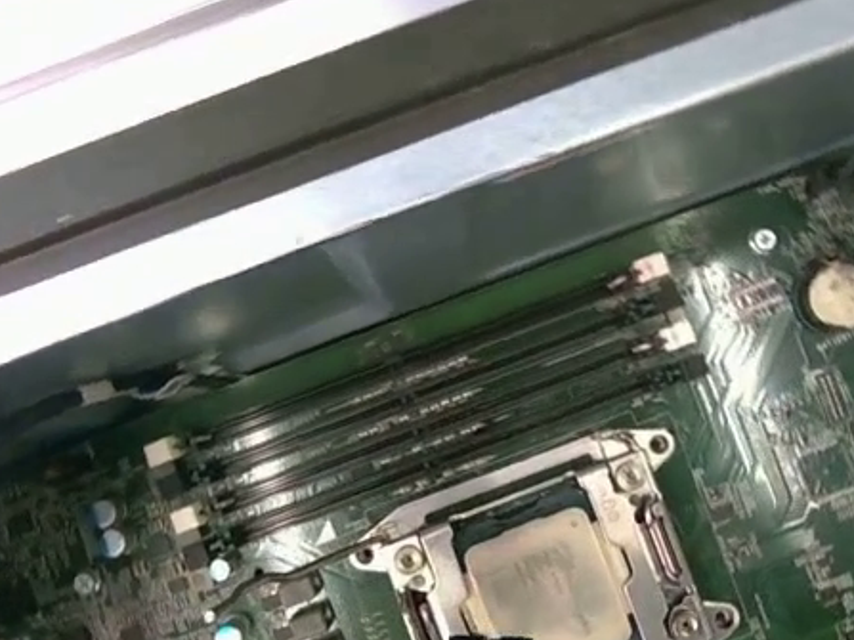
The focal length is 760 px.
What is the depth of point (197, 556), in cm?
21.1
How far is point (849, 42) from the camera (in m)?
0.082
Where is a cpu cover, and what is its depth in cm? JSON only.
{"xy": [411, 604], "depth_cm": 22.4}
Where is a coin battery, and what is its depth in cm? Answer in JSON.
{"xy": [837, 291], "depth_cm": 22.3}
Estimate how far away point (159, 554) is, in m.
0.227
